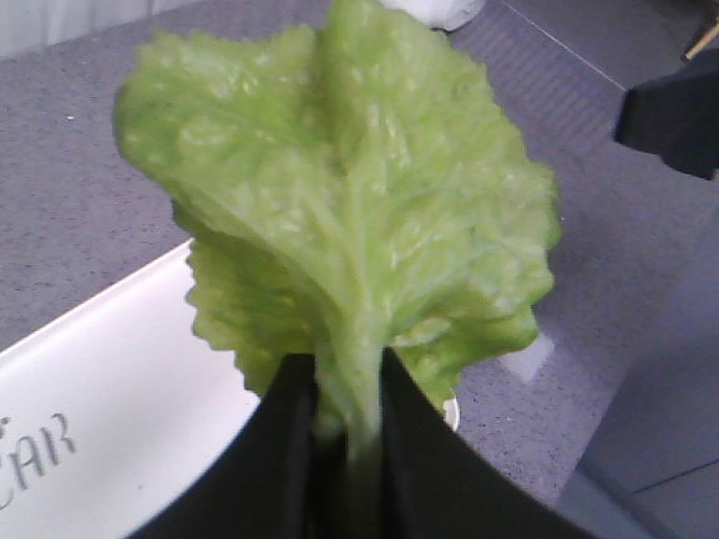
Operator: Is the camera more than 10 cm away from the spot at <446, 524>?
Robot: no
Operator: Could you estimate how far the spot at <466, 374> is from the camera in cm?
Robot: About 55.3 cm.
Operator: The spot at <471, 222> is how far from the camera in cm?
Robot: That's 12.3 cm.
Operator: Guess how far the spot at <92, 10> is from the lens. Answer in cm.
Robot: About 62.1 cm from the camera.
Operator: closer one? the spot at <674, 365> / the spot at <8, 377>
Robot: I'd say the spot at <8, 377>.
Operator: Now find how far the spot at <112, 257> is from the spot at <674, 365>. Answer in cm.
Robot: Roughly 102.8 cm.
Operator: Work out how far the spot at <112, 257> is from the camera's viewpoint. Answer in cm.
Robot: I'd say 49.4 cm.
